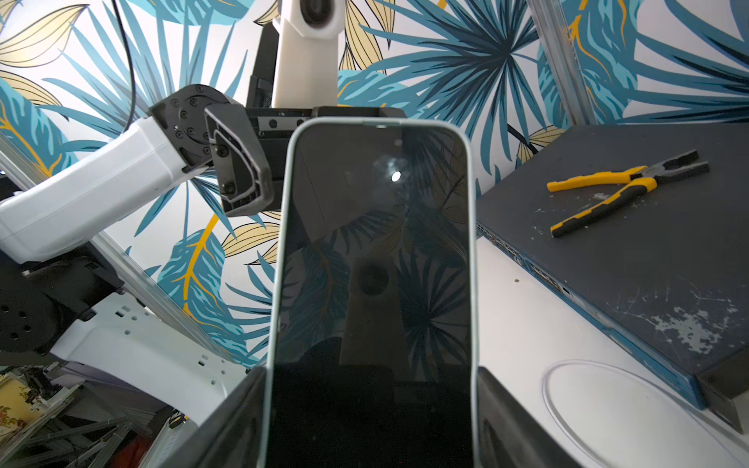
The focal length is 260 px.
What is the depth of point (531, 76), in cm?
55.9
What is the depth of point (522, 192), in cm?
51.3
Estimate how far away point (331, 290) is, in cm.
9.8
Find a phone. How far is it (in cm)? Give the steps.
Pixel: (373, 355)
Endpoints: (274, 292), (475, 292)
Apparent span = 475 - 274 = 201 px
Physical span ≈ 7.5 cm
Distance = focal length · physical span / apparent span = 260 · 7.5 / 201 = 9.7 cm
